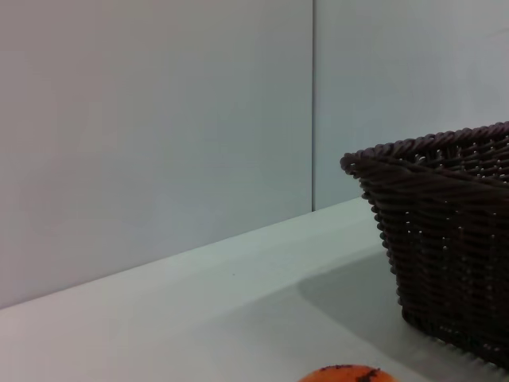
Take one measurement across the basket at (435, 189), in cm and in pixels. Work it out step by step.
Physical span ≈ 18.0 cm
Edge pixels: (425, 137), (425, 333)
Apparent span = 333 - 137 = 196 px
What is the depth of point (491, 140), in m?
0.51
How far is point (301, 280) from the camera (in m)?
0.52
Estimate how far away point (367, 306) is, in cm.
47.0
